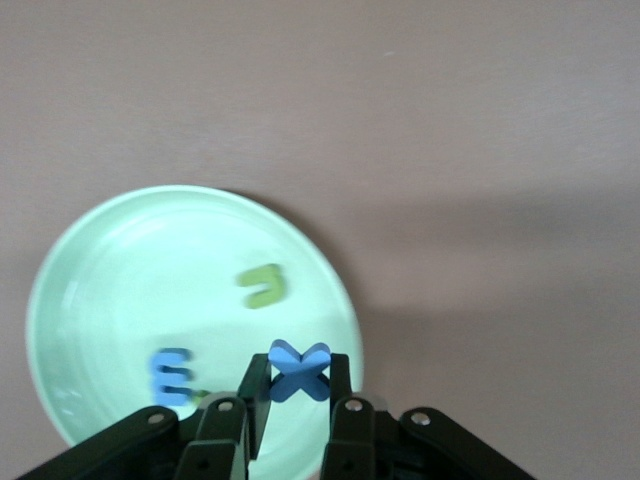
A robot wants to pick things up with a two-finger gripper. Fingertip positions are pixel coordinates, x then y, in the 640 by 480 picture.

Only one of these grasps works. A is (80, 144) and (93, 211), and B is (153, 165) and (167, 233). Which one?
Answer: B

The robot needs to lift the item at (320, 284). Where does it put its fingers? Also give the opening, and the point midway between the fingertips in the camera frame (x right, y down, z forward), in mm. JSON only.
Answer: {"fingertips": [[139, 174], [159, 231]], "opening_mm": 35, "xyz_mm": [-104, -25, 231]}

